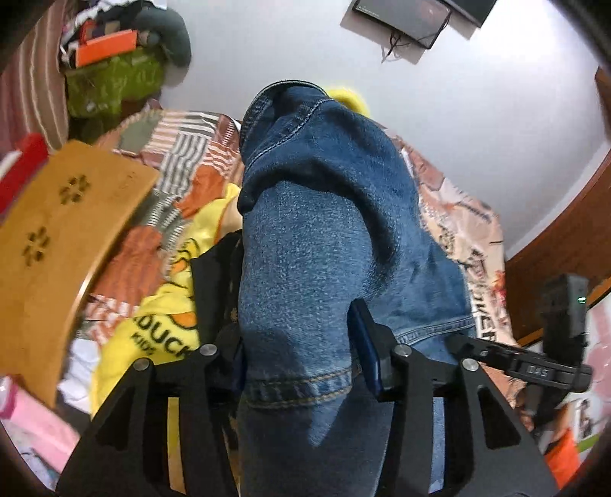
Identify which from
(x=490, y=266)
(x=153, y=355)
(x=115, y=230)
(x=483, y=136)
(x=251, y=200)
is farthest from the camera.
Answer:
(x=483, y=136)

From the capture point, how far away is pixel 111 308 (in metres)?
0.238

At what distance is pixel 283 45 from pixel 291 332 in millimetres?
1164

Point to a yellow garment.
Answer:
(160, 325)

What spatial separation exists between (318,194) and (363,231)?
28mm

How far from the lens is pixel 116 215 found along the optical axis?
271mm

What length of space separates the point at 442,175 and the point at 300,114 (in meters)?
0.578

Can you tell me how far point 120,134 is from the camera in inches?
17.42

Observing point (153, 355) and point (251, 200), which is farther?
point (153, 355)

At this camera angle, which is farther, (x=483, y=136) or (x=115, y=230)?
(x=483, y=136)

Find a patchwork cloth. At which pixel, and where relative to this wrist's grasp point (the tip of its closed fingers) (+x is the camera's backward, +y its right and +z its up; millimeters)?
[180, 153], offset (-367, -317, 269)

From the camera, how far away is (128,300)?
0.259 m

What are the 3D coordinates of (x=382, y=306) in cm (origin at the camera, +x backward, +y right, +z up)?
(-12.5, 4.3, -3.4)

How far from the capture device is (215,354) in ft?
0.232

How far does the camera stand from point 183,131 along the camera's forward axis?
522mm

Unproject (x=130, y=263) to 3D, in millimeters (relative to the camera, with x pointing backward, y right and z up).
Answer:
(-295, -278, -27)

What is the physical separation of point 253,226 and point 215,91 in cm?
121.6

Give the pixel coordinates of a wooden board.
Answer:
(65, 245)

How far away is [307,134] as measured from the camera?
0.117m

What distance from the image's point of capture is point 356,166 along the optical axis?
113mm
